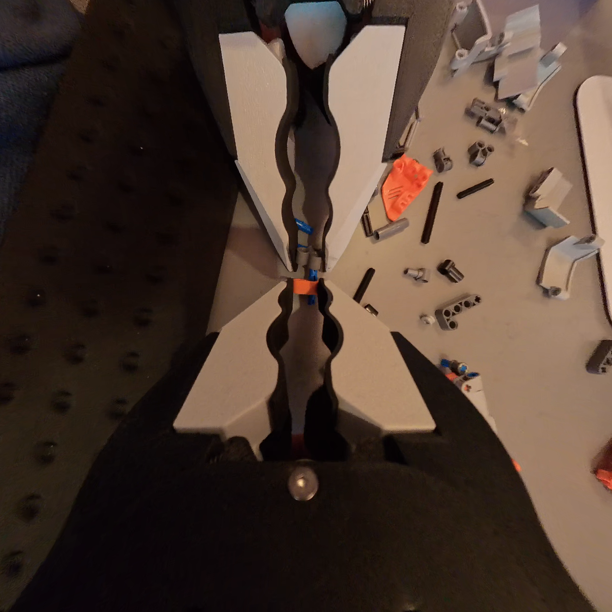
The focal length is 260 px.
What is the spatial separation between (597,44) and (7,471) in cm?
50.0

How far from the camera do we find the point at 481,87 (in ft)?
0.657

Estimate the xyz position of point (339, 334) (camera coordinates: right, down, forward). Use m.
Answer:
(0.012, 0.010, 0.094)

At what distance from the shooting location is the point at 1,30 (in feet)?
0.378

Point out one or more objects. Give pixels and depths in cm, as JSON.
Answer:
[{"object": "grey angled beam", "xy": [458, 311], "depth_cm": 16.8}, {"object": "white tray", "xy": [596, 165], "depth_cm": 20.5}, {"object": "grey connector", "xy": [309, 258], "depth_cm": 14.8}, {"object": "orange panel", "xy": [404, 187], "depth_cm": 17.7}]

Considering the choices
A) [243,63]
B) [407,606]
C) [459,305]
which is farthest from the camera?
[459,305]

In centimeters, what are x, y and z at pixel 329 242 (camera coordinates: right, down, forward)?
(1.2, -3.3, 13.4)

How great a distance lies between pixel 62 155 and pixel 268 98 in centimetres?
10.9

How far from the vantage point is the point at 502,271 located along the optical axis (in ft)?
0.605

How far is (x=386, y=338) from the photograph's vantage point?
91 millimetres

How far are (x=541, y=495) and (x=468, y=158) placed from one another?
0.237 meters

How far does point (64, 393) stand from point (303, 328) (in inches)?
4.65

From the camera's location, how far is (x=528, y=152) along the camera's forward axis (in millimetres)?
200

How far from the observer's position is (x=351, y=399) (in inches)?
2.75

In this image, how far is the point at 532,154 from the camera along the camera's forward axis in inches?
7.89

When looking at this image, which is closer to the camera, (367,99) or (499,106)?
(367,99)

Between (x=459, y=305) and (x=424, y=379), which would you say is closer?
(x=424, y=379)

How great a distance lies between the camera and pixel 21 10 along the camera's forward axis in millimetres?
123
